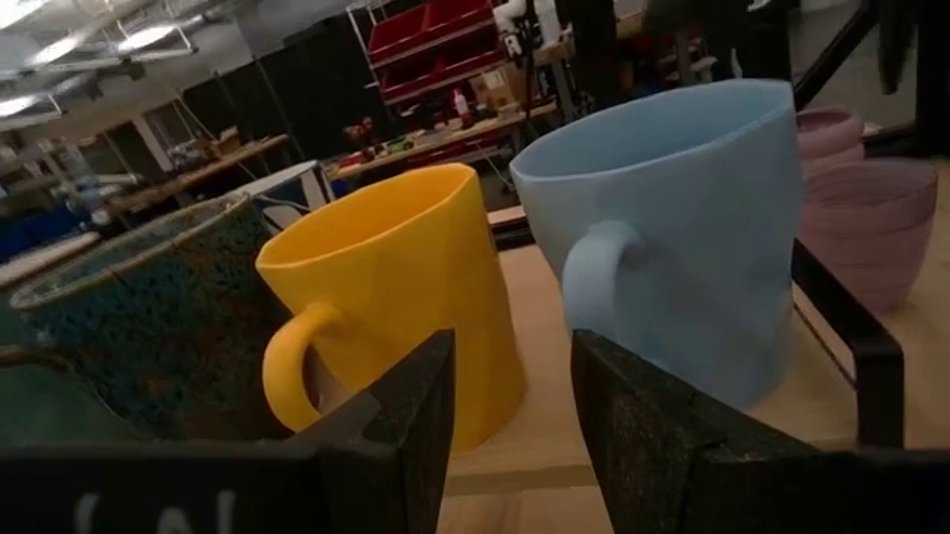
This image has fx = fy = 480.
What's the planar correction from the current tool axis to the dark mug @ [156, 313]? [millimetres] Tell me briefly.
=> It's 136 mm left and 23 mm down.
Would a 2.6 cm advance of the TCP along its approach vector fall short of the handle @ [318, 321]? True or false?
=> true
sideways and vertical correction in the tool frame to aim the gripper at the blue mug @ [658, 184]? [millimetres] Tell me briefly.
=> The gripper should go 37 mm right and 34 mm up.
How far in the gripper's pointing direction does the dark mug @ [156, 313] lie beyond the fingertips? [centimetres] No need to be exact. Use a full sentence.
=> Projected onto the approach axis, the distance from the fingertips to the dark mug @ [156, 313] comes to 7 cm.
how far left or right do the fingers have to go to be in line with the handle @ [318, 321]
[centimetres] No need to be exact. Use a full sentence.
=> Seen from the wrist camera, the handle @ [318, 321] is offset from the fingertips by 6 cm left.
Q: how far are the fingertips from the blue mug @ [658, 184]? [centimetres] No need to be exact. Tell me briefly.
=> The blue mug @ [658, 184] lies roughly 6 cm from the fingertips.
